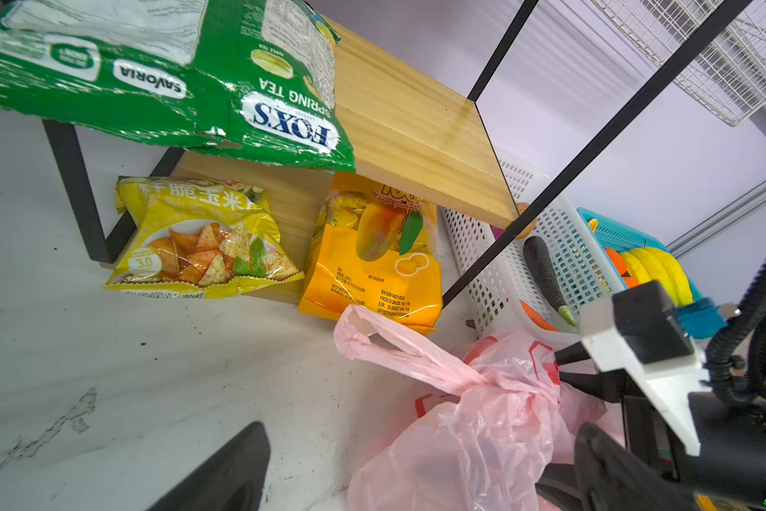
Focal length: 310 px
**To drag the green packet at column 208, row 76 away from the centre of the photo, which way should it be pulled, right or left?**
left

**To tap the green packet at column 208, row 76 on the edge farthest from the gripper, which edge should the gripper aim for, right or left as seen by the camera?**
left

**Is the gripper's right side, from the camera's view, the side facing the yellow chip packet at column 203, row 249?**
no

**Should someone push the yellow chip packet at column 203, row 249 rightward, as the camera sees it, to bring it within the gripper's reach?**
yes

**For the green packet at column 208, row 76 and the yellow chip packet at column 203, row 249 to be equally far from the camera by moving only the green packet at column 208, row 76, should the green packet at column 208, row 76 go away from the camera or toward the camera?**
away from the camera

